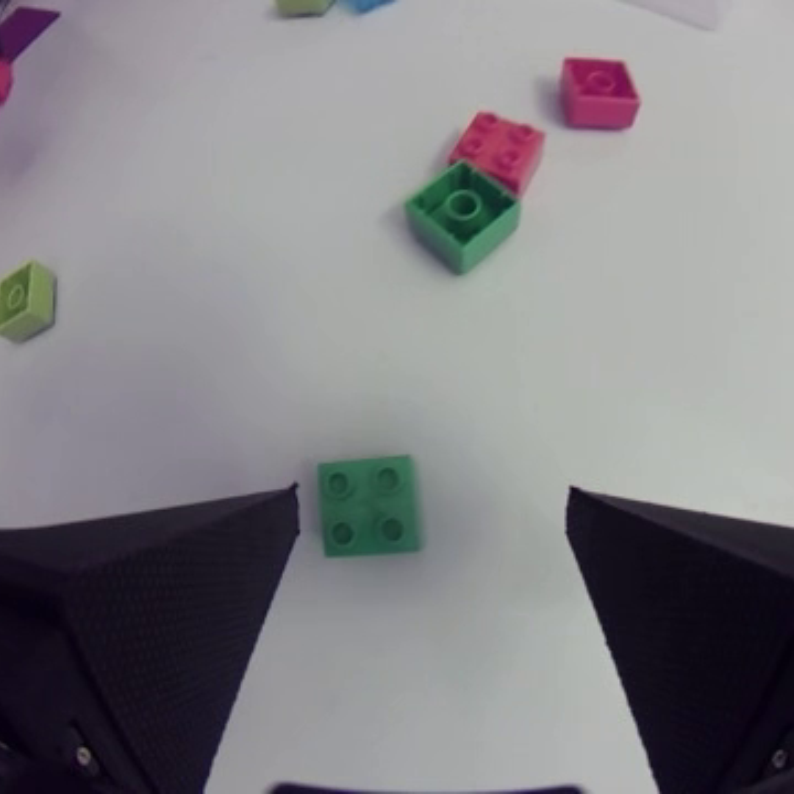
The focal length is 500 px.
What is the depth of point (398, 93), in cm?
23.0
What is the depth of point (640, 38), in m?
0.24
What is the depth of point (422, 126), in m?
0.22
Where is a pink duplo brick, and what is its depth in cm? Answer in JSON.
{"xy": [598, 89], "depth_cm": 19.9}
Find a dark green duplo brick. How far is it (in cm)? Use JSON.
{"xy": [367, 495], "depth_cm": 15.8}
